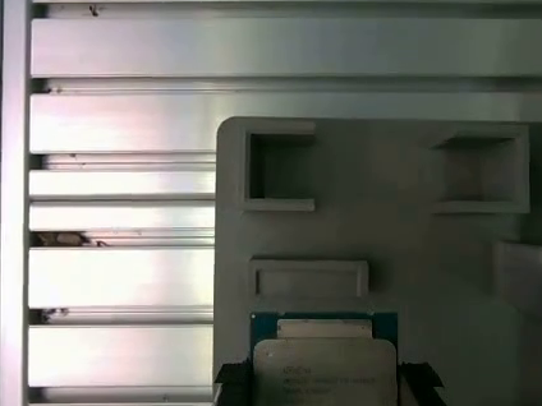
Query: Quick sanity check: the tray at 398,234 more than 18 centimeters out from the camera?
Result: yes
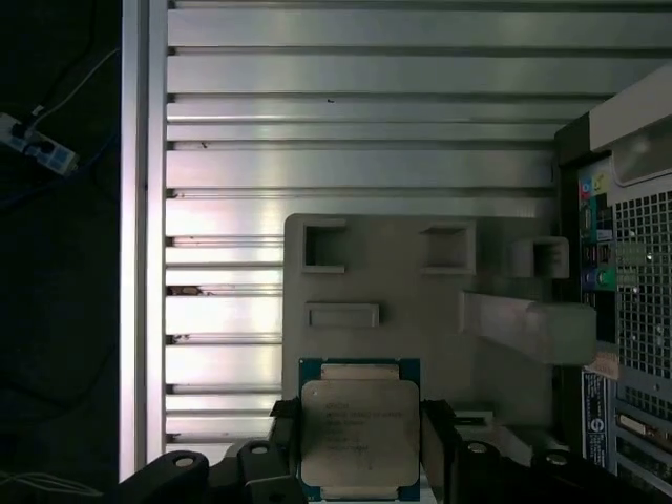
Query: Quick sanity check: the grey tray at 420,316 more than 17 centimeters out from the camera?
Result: yes
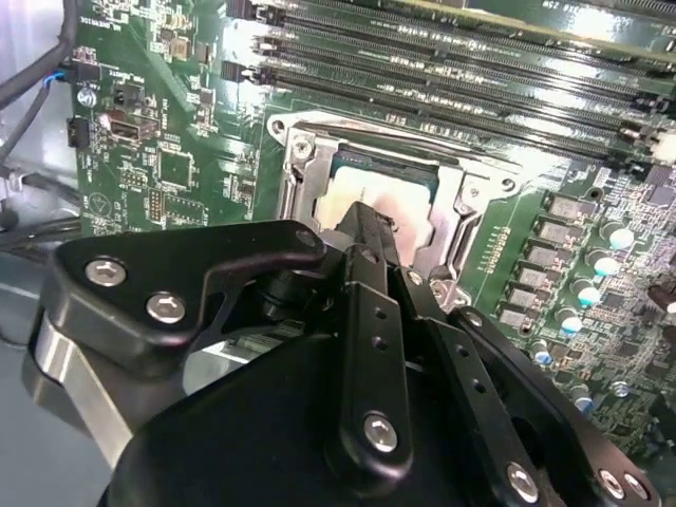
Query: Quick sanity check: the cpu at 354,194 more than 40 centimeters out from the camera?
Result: no
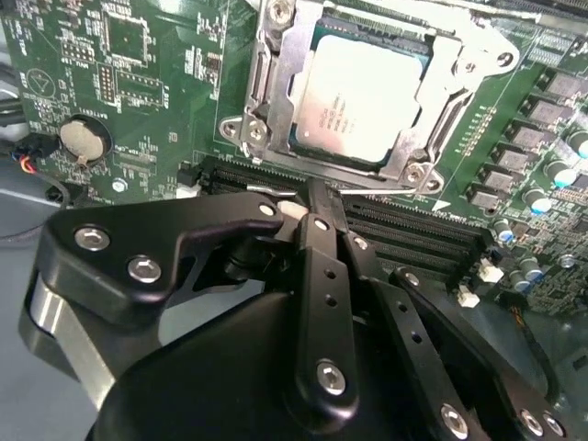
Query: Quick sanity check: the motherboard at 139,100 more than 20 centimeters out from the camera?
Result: no
